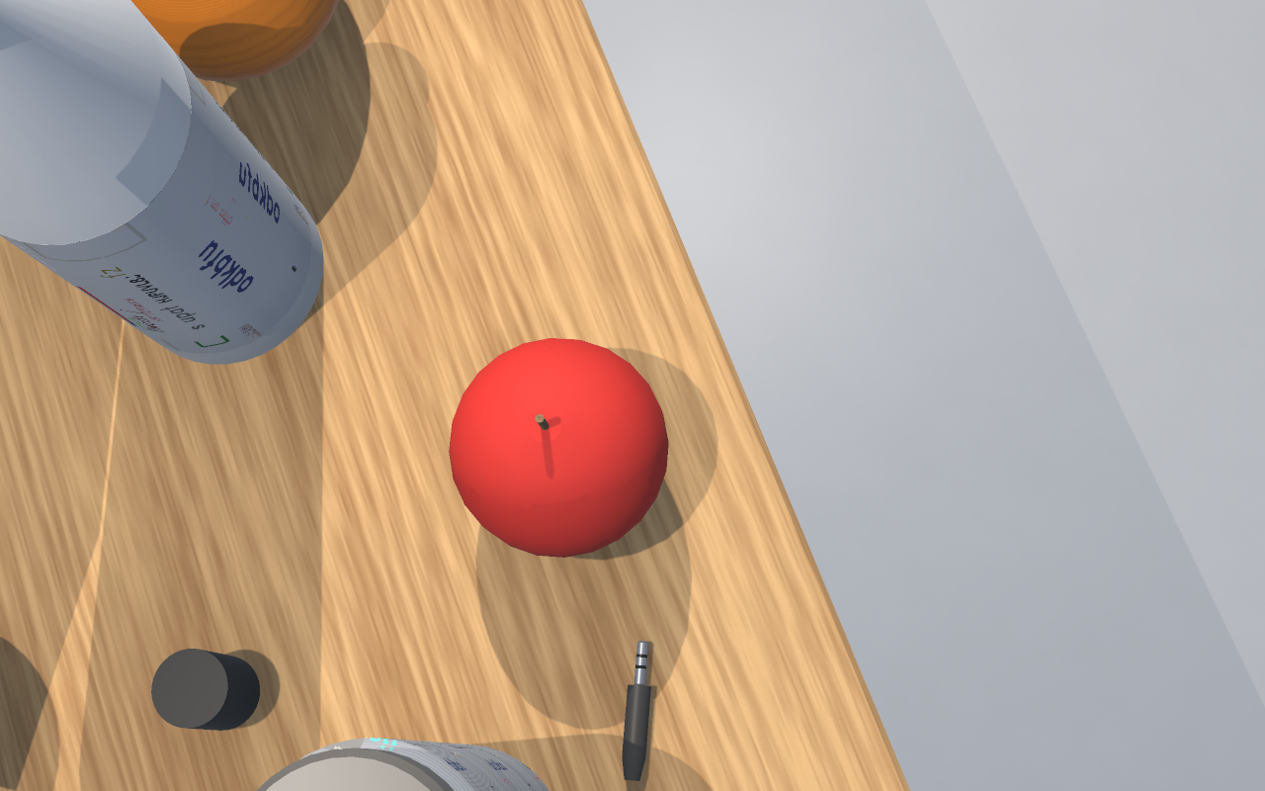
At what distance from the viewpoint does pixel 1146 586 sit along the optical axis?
51.81 inches

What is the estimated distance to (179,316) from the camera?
0.483m

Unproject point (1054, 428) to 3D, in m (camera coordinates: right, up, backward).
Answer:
(0.366, -0.029, -1.354)

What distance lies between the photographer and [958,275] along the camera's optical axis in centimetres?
139.3

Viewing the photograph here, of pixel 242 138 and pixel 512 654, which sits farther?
pixel 512 654

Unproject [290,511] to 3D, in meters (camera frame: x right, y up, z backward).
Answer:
(-0.115, -0.039, -0.523)

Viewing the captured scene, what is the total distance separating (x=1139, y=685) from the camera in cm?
129.8

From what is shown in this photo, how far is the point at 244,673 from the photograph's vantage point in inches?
19.63

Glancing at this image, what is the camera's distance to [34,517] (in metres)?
0.531

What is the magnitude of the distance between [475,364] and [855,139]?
0.964 metres

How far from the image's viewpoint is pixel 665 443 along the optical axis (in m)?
0.480

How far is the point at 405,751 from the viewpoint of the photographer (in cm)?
37.6

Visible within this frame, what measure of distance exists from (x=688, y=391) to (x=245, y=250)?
15.0 centimetres

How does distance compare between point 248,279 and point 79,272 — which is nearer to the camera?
point 79,272

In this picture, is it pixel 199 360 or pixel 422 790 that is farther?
pixel 199 360

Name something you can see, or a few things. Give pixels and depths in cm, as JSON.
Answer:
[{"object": "cap", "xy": [205, 690], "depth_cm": 48.0}]

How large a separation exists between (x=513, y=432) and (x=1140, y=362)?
1021 mm

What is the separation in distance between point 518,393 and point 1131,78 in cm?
111.4
